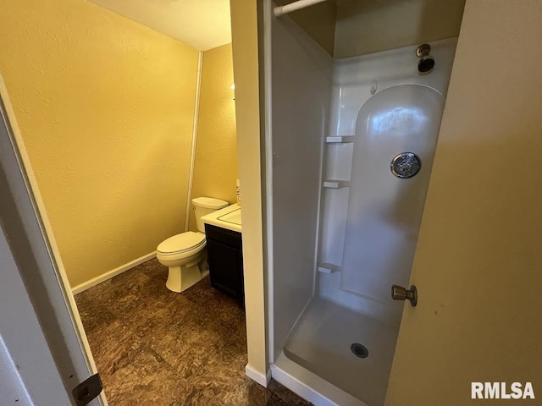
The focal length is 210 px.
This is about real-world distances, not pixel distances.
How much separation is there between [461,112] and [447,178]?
0.15 m

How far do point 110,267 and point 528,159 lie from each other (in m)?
2.94

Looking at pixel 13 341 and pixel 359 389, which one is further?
pixel 359 389

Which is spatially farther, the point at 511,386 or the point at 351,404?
the point at 351,404

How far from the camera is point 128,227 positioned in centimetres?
228

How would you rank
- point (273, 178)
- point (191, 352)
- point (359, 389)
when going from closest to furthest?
point (273, 178), point (359, 389), point (191, 352)

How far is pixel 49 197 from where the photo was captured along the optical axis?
1.68 metres

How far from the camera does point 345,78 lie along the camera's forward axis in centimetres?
150

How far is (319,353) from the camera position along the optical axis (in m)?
1.46

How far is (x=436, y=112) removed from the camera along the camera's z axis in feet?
4.20

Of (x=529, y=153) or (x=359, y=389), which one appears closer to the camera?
(x=529, y=153)

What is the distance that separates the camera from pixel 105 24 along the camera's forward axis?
163 cm

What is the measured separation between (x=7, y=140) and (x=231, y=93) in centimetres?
213

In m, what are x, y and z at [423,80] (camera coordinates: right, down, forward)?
(0.93, -0.74, 1.29)

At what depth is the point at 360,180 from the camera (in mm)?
1591

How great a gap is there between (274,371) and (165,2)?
2645mm

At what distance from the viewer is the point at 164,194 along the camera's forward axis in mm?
2504

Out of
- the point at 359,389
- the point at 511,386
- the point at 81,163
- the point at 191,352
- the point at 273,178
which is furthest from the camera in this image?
the point at 81,163

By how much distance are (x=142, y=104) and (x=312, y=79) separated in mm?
1652

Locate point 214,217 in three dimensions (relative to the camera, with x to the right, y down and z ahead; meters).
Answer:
(-0.48, 0.13, 1.83)

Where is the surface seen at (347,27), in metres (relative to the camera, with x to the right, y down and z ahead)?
(0.52, -1.19, 1.44)

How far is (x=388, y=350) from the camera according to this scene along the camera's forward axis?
147cm

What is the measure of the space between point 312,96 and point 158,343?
200 cm
